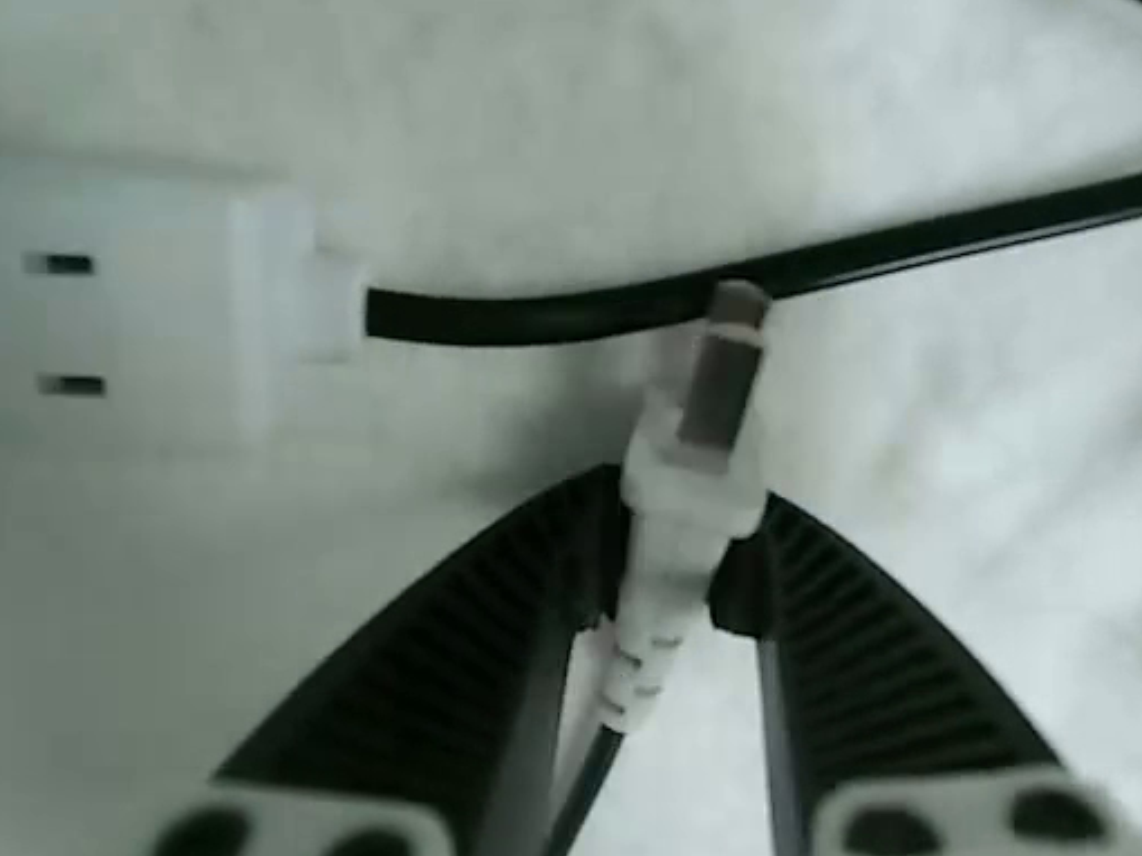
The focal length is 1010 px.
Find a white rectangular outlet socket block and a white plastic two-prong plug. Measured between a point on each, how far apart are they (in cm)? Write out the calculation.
White rectangular outlet socket block: pixel (133, 308), depth ≈ 11.7 cm
White plastic two-prong plug: pixel (693, 440), depth ≈ 11.2 cm
Gap across the image ≈ 6.7 cm
Depth gap = 11.7 - 11.2 = 0.5 cm
Distance = √(gap across the image² + depth gap²) = √(6.7² + 0.5²) = 6.7 cm
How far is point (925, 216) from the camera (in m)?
0.115
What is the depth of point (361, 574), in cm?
12.7
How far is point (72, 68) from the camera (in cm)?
11.2
